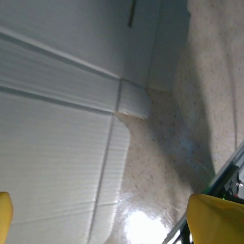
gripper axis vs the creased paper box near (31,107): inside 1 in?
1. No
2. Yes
1

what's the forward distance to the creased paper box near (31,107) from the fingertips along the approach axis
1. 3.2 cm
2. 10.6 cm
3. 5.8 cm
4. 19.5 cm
3

